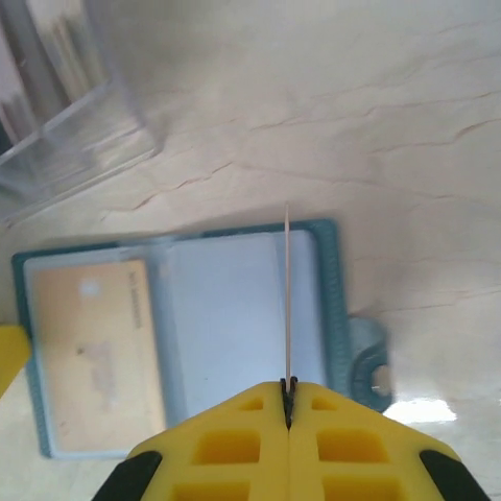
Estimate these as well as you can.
Taking its longest dimension, the tan credit card measures about 9.0 cm.
The depth at the tan credit card is 19.0 cm.
